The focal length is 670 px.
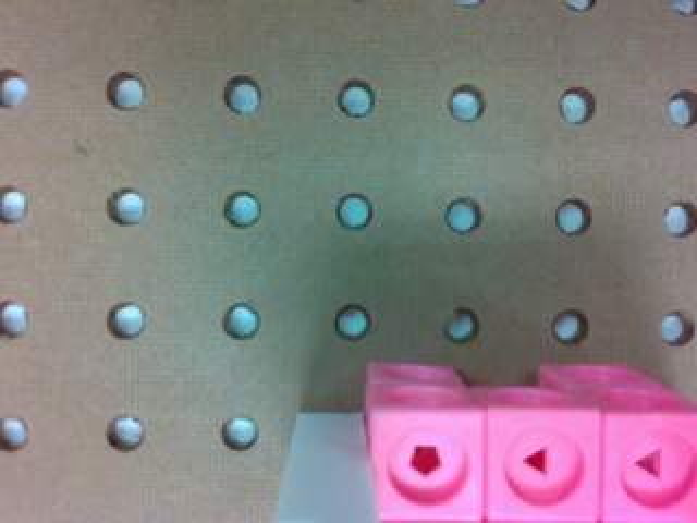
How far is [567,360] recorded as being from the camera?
0.510 feet

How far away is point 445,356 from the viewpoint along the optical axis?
0.505ft

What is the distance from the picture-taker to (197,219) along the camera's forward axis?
149 millimetres

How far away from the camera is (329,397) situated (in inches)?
6.03

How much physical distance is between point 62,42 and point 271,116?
1.87 inches

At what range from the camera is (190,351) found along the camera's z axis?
15.1 centimetres

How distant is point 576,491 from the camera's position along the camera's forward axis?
11.8 centimetres

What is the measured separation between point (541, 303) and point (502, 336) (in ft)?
0.039

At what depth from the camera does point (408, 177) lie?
5.97 inches

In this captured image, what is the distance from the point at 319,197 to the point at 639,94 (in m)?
0.077

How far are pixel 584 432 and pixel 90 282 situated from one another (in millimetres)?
106

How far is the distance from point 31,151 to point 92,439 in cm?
6.5

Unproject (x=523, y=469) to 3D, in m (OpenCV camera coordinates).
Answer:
(0.031, 0.037, 0.119)

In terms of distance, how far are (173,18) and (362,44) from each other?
42mm

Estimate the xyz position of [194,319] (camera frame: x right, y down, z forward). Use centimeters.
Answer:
(-3.5, 1.3, 15.0)

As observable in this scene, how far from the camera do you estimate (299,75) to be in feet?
0.490

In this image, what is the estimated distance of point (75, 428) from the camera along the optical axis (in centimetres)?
15.0

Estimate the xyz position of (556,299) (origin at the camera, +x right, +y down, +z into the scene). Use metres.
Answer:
(0.048, 0.009, 0.155)
